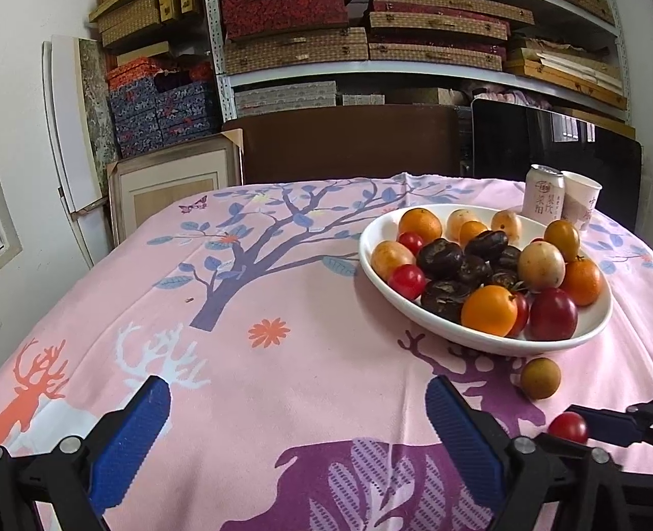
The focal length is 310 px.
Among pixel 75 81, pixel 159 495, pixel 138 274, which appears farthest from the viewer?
pixel 75 81

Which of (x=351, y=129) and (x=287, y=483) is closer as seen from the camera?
(x=287, y=483)

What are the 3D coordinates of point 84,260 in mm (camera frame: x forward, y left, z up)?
(1081, 1053, 47)

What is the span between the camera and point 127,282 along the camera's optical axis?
31.2 centimetres

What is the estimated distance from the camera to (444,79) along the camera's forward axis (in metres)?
1.07

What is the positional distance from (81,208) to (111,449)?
1.44m

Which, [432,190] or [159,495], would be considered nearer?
[159,495]

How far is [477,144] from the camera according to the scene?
98.1cm

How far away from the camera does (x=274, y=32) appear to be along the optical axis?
2.925 ft

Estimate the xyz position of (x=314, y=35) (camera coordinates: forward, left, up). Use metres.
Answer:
(0.921, 0.019, 0.843)

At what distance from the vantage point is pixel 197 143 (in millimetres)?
1093

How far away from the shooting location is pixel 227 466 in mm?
139

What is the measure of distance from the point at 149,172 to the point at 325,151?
72.8 centimetres

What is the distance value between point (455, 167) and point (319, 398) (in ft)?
3.77

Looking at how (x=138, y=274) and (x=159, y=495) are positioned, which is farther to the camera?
(x=138, y=274)

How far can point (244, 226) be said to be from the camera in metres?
0.43

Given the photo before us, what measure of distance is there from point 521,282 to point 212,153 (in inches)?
45.30

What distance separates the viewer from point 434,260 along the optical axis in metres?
0.24

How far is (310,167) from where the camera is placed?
1146mm

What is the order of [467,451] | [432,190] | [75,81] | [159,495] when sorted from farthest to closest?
[75,81] → [432,190] → [159,495] → [467,451]

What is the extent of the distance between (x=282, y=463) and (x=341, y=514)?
1.73 inches

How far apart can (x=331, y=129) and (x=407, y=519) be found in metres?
1.16

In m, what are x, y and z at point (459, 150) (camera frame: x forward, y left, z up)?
(1.075, -0.515, 0.444)
